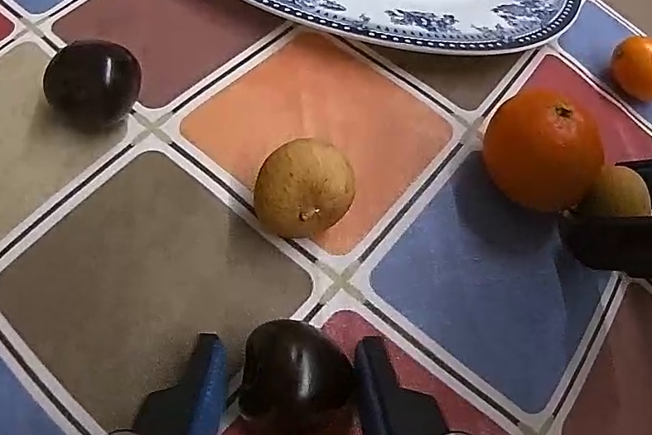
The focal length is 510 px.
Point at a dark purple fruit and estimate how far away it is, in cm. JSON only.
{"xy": [292, 375], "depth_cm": 10.5}
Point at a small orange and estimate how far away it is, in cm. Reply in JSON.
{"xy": [644, 65], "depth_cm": 17.6}
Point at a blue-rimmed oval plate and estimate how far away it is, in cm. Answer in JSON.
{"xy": [378, 23], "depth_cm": 17.2}
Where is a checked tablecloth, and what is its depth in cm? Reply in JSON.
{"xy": [97, 272], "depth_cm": 13.3}
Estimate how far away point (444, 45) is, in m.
0.17
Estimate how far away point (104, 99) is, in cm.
13.9
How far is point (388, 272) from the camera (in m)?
0.14
